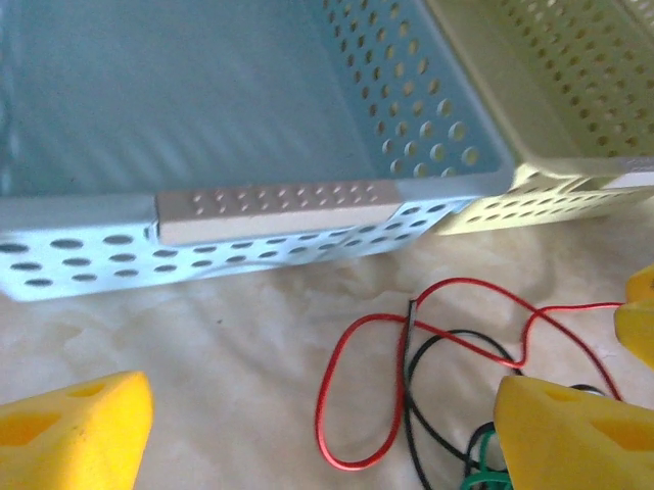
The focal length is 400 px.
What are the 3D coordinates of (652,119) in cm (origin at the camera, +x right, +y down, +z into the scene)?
(25.1, -9.7, 30.0)

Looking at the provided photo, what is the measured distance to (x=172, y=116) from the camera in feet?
0.740

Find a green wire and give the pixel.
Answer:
[486,477]

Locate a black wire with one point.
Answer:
(408, 366)

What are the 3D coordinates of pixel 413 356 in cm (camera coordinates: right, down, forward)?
(4.8, 5.6, 20.8)

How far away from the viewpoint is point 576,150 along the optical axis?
1.140ft

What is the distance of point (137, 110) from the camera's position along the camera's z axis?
0.722 feet

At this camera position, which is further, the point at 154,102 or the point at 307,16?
the point at 307,16

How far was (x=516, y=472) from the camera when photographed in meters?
0.086

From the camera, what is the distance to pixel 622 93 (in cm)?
31.6

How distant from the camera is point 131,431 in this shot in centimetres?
8.6

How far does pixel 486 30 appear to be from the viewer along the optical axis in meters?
0.398

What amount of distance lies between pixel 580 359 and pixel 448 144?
6.33 inches

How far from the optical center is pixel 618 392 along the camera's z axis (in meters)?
0.238

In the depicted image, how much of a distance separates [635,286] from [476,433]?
0.100 m

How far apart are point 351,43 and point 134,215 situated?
217 mm

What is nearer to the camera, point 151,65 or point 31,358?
point 31,358

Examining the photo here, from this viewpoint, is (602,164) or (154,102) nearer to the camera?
(602,164)

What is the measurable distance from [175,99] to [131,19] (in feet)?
0.229
